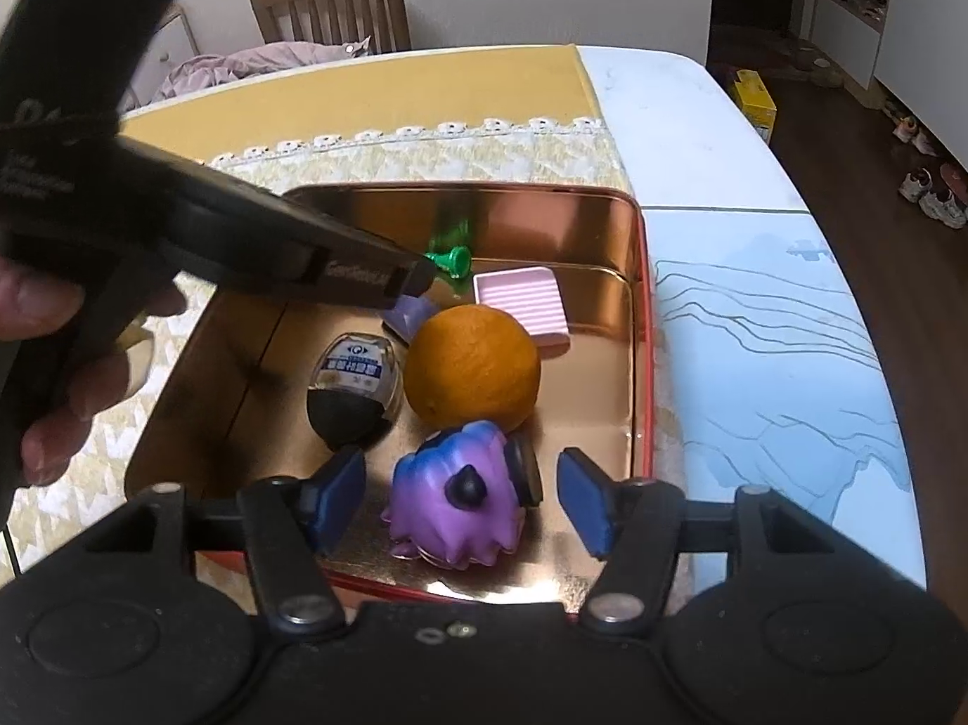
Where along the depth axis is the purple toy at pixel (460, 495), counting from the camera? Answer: around 5.7 inches
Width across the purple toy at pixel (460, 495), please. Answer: around 1.7 inches
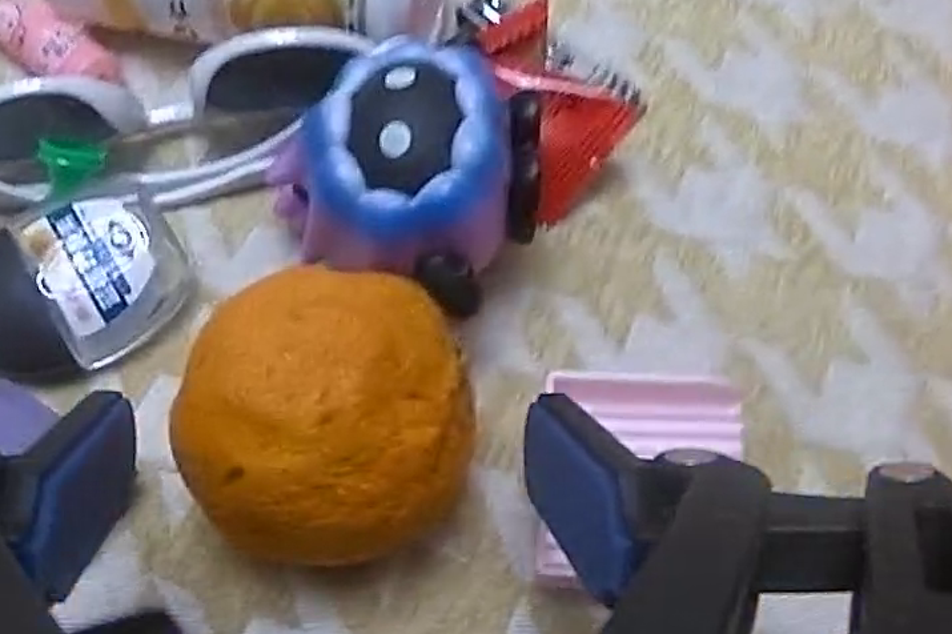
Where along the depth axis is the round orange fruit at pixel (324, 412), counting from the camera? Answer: around 5.9 inches
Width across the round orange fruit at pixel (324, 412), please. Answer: around 2.0 inches
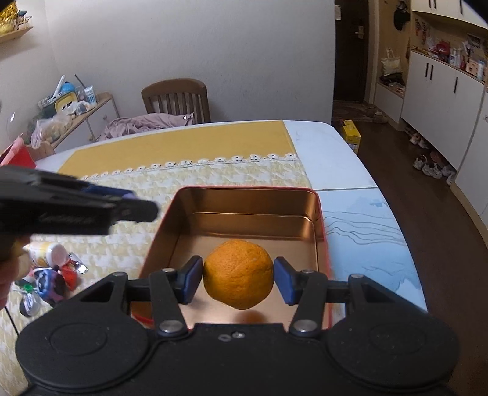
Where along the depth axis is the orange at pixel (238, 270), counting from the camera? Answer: around 5.0 inches
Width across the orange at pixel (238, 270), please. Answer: around 1.8 inches
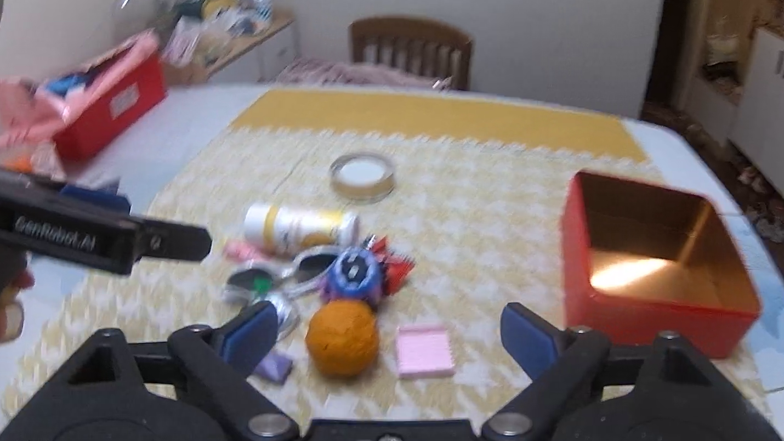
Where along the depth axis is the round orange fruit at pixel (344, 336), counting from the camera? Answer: around 10.3 inches
